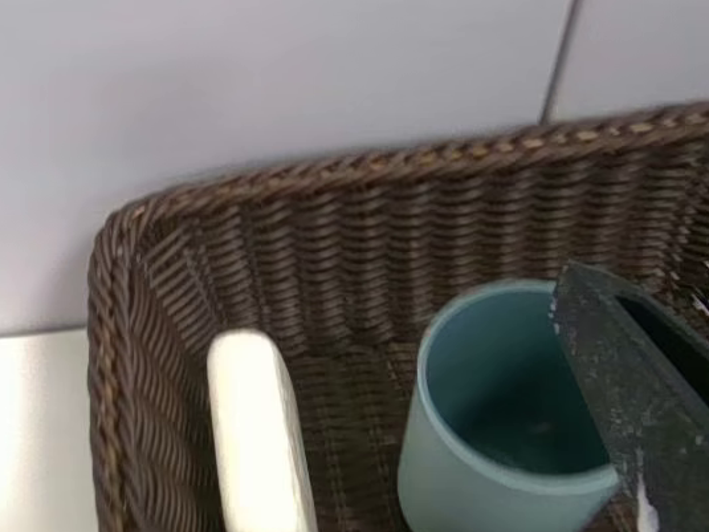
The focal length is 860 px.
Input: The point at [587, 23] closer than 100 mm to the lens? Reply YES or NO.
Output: NO
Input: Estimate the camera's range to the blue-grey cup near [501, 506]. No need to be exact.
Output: 275 mm
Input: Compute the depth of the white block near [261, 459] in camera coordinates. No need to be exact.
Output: 301 mm
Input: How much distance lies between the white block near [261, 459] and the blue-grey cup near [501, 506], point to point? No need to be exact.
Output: 82 mm
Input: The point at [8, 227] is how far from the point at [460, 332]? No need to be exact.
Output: 194 mm
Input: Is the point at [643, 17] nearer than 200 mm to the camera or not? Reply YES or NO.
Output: NO
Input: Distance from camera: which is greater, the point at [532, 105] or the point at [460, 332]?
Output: the point at [532, 105]
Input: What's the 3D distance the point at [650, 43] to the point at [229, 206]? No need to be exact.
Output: 161 mm
